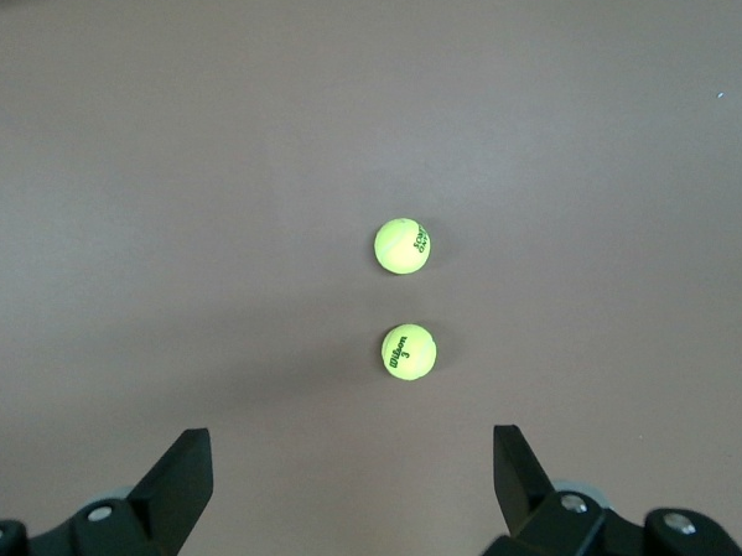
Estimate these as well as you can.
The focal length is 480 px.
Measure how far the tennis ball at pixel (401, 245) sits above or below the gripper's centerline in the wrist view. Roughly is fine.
Estimate: 31 mm up.
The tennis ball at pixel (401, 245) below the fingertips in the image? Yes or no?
No.
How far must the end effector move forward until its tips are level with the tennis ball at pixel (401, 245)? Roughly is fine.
401 mm.
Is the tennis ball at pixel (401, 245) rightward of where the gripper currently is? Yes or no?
Yes.
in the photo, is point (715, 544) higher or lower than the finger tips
Point (715, 544) is lower in the photo.
